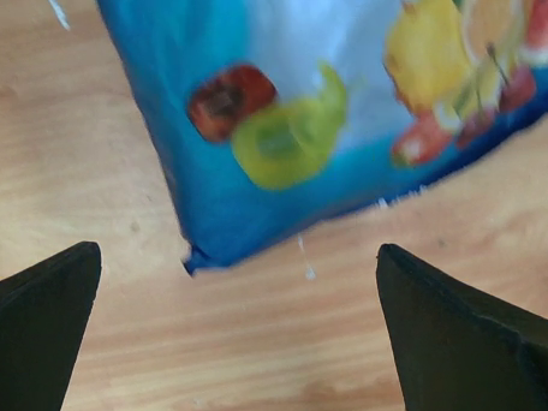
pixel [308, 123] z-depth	147 millimeters
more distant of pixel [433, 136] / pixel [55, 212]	pixel [55, 212]
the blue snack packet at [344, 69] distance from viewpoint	143 millimeters
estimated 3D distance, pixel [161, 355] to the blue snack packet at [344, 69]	183 millimeters
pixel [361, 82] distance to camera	146 millimeters
